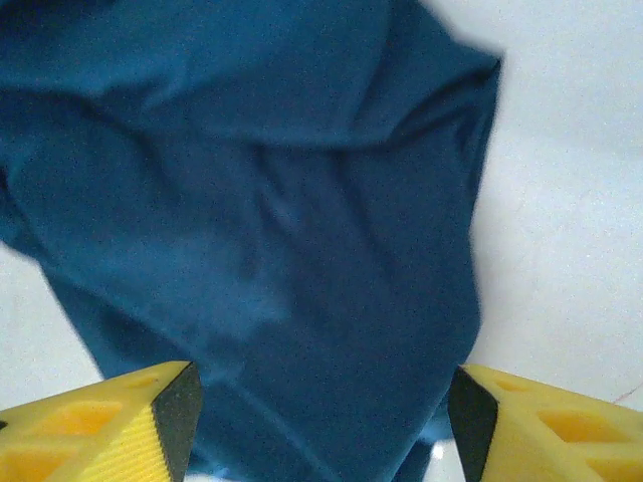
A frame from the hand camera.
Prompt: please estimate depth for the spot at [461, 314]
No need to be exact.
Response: Relative to the camera, the spot at [461, 314] sits at a depth of 0.19 m.

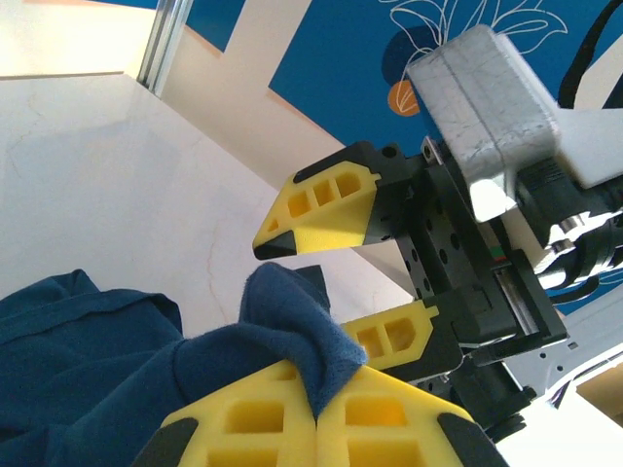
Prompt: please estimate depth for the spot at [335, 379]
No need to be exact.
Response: Relative to the camera, the spot at [335, 379] sits at a depth of 0.07 m.

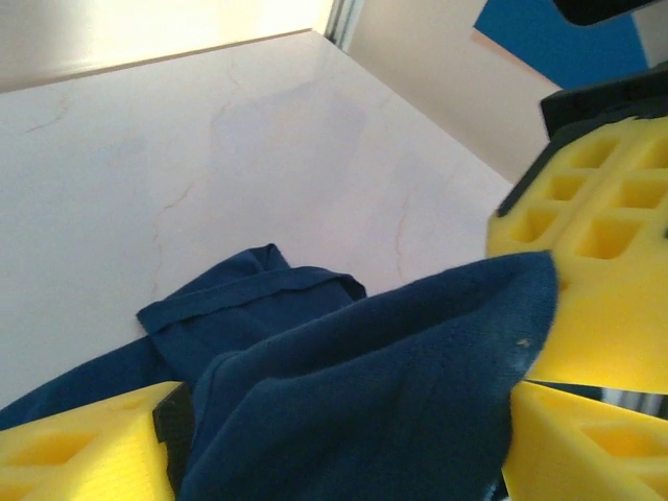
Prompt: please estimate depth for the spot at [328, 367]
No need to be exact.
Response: Relative to the camera, the spot at [328, 367] sits at a depth of 0.10 m.

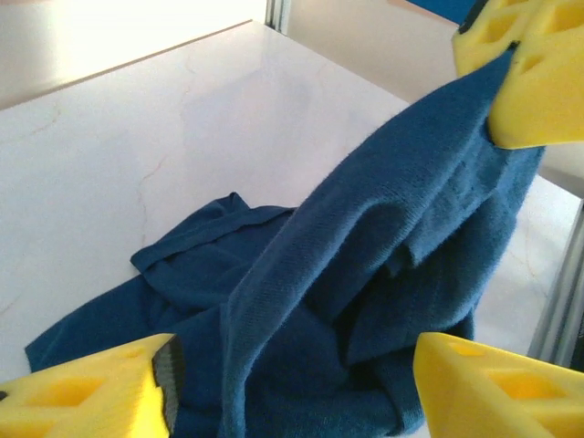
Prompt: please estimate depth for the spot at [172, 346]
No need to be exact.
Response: Relative to the camera, the spot at [172, 346] sits at a depth of 0.09 m.

